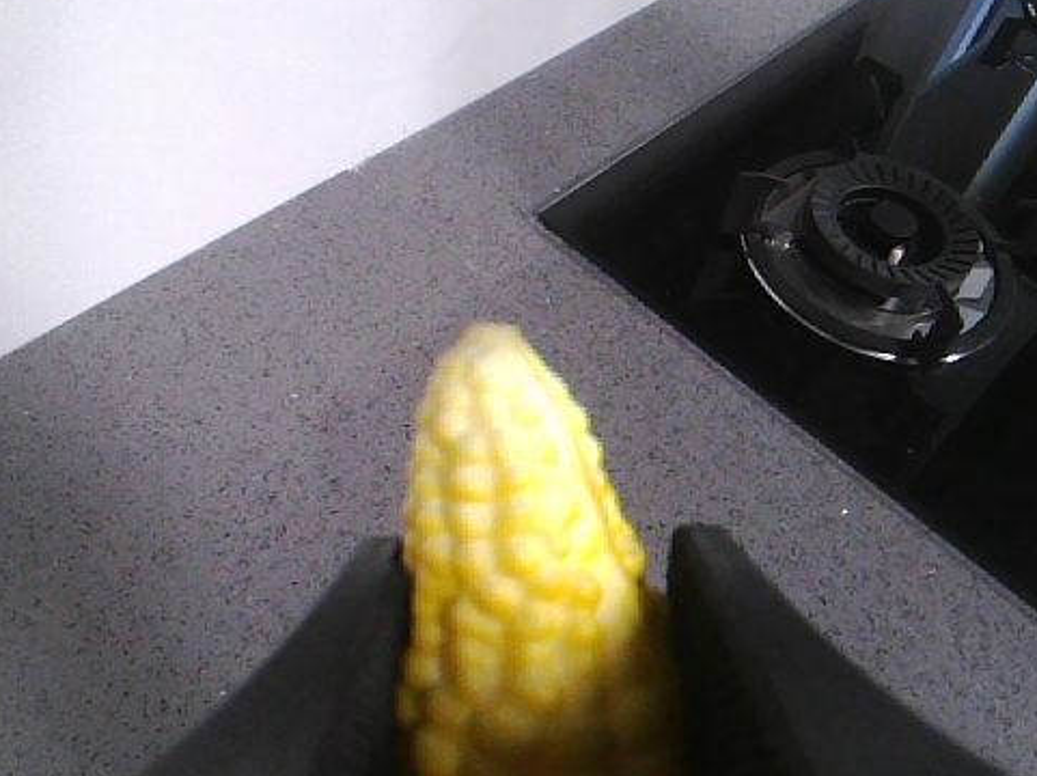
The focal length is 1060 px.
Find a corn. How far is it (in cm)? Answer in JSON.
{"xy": [535, 705], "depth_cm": 9.2}
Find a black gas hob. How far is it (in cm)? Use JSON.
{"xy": [958, 231], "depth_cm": 67.6}
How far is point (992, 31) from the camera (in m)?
0.898
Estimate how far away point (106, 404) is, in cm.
54.4
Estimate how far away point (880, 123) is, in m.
0.791
